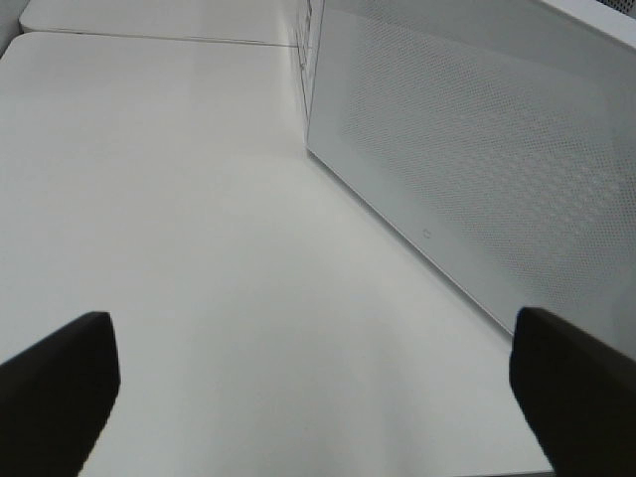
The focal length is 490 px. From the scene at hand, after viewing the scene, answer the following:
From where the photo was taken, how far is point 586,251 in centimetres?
31.7

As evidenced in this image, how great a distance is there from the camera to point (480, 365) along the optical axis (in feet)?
1.288

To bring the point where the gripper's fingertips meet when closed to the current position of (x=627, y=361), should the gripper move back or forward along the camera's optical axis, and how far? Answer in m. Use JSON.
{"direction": "back", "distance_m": 0.029}

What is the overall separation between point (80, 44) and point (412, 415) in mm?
580

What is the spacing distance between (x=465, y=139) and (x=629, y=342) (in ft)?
0.557

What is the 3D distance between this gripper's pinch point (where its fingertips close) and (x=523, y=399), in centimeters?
5.0

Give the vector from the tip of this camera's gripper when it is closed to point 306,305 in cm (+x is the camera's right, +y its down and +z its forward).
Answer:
(-0.8, 4.2, 29.0)

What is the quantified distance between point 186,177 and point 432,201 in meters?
0.243

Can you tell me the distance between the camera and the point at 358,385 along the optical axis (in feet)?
1.215

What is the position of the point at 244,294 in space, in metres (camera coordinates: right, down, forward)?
(-0.060, 0.065, 0.411)

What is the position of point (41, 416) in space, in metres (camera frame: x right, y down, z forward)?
(-0.050, 0.036, 0.089)

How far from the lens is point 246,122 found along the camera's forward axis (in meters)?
0.559

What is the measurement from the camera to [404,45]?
1.199 ft

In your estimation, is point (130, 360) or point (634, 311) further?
point (130, 360)

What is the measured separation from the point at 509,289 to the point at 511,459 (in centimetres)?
12.0

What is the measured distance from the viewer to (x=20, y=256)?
0.411 metres

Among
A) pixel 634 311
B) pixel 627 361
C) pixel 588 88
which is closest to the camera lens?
pixel 627 361

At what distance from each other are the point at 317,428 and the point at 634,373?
0.954 feet

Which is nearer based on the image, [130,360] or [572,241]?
[572,241]

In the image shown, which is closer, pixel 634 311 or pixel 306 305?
pixel 634 311

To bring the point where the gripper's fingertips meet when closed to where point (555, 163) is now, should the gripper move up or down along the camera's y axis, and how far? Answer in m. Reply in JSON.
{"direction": "up", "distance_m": 0.065}

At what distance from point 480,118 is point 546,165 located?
0.054 meters

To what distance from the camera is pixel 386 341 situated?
1.303 ft

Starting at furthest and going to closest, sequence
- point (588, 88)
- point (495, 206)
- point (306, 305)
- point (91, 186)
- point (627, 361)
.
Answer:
point (91, 186)
point (306, 305)
point (495, 206)
point (588, 88)
point (627, 361)

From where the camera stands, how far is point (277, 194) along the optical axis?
0.491 m

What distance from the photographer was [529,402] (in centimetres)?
11.4

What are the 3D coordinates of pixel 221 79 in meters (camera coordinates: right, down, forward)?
(-0.118, -0.171, 0.608)
